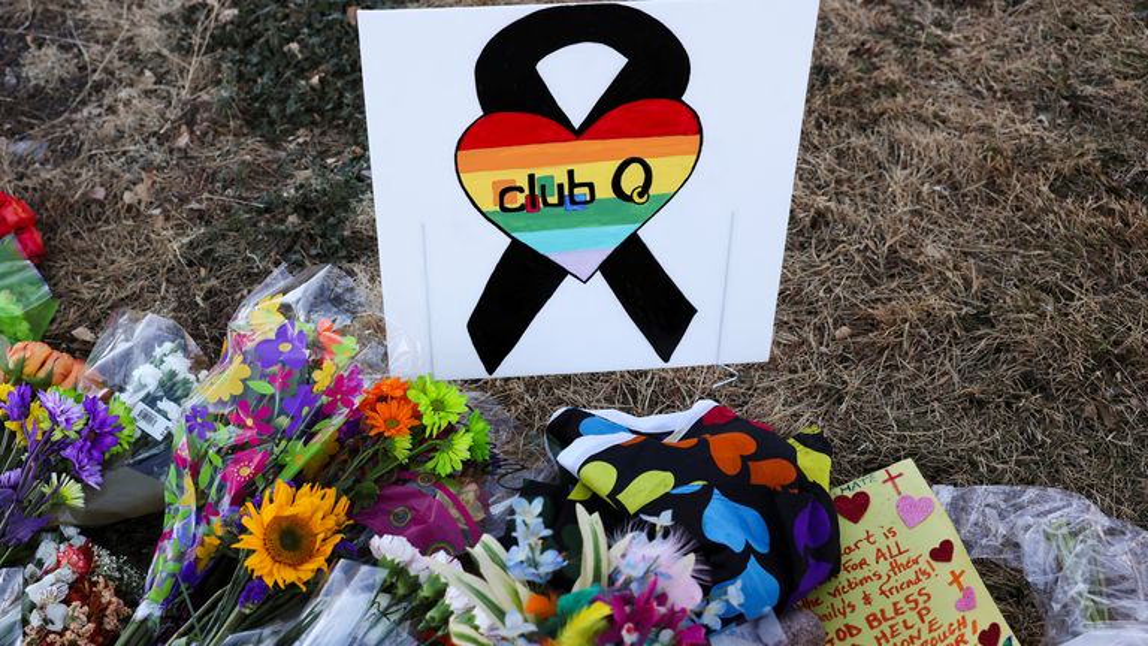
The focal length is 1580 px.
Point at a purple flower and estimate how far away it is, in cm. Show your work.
Position in the image: (93, 441)
Opposite edges: (84, 482), (102, 403)
Apparent size = sqrt((102 - 84)^2 + (482 - 403)^2) = 81 px
Physical size: about 8.4 cm
Depth = focal length * physical size / apparent size = 1580 * 8.4 / 81 = 163.9 cm
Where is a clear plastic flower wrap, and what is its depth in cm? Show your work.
Position in the image: (254, 419)
Opposite edges: (132, 637), (338, 272)
Apparent size = sqrt((338 - 132)^2 + (637 - 272)^2) = 419 px
Physical size: about 42.0 cm
Depth = focal length * physical size / apparent size = 1580 * 42.0 / 419 = 158.4 cm
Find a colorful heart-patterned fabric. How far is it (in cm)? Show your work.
Position in the image: (709, 495)
Opposite edges: (547, 429), (837, 546)
Apparent size = sqrt((837 - 547)^2 + (546 - 429)^2) = 313 px
Physical size: about 32.1 cm
Depth = focal length * physical size / apparent size = 1580 * 32.1 / 313 = 162.0 cm
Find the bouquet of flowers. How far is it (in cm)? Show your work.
Position in the image: (145, 370)
Opposite edges: (120, 311), (166, 446)
Apparent size = sqrt((166 - 120)^2 + (446 - 311)^2) = 143 px
Physical size: about 15.8 cm
Depth = focal length * physical size / apparent size = 1580 * 15.8 / 143 = 174.6 cm
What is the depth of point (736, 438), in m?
1.682
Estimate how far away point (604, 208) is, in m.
1.745
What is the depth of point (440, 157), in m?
1.700
